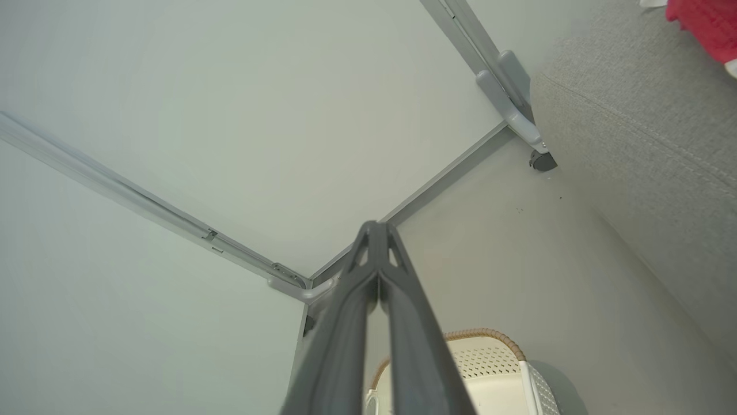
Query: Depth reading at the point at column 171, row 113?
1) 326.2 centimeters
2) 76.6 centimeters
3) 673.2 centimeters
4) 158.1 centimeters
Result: 2
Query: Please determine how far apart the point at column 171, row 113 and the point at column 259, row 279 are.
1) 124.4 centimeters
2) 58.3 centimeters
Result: 2
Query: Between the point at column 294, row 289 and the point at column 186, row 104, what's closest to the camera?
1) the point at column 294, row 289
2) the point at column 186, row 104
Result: 2
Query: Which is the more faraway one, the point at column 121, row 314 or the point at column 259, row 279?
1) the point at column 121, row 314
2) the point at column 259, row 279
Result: 2
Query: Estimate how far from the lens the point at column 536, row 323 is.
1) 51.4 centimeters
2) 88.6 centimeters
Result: 1
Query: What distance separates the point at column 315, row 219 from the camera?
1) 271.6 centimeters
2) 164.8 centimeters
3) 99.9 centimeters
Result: 3
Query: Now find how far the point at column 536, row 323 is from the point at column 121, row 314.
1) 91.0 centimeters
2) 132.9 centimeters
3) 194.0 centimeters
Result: 1
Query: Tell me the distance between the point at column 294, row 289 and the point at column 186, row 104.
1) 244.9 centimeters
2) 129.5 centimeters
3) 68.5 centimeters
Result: 3
